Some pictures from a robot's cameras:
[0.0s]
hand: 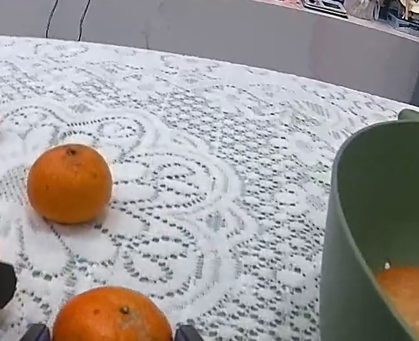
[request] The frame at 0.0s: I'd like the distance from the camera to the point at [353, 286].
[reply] 5.0 inches
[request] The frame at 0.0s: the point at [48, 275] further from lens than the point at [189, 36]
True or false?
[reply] false
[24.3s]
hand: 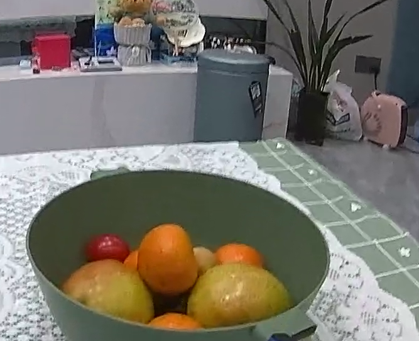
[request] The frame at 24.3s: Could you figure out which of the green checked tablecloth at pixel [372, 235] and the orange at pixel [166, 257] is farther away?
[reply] the green checked tablecloth
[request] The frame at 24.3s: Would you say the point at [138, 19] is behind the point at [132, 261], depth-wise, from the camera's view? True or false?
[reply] true
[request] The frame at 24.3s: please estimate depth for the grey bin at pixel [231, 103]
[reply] 61.7 inches
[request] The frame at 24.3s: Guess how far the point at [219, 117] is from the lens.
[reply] 63.0 inches
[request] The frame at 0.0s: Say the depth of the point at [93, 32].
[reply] 59.8 inches
